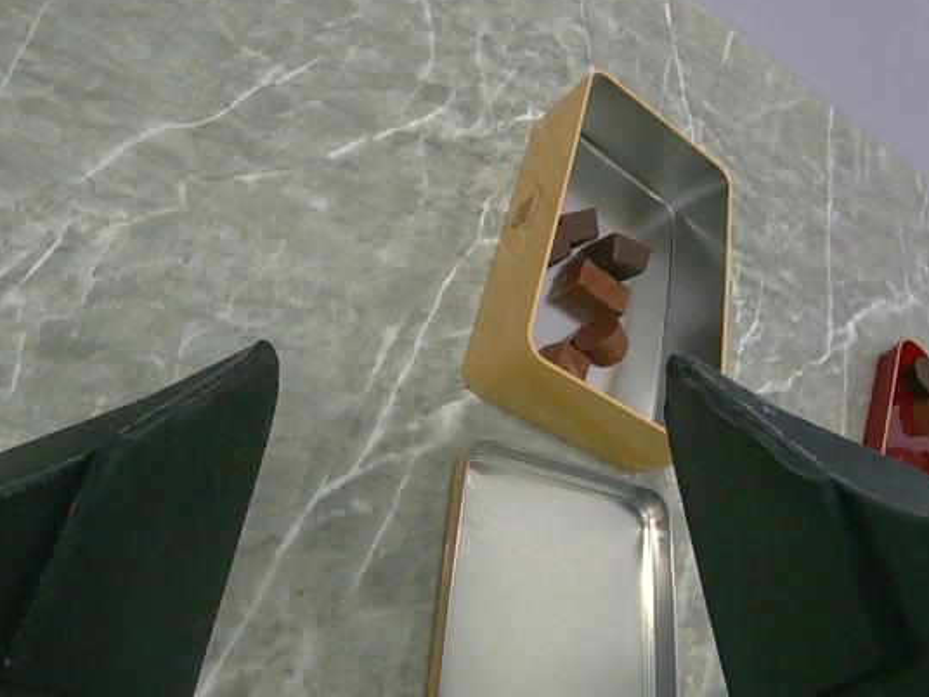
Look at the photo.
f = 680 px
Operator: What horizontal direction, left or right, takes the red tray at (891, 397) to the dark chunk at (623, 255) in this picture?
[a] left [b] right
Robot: a
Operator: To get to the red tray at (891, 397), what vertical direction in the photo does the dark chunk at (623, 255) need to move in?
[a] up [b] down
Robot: b
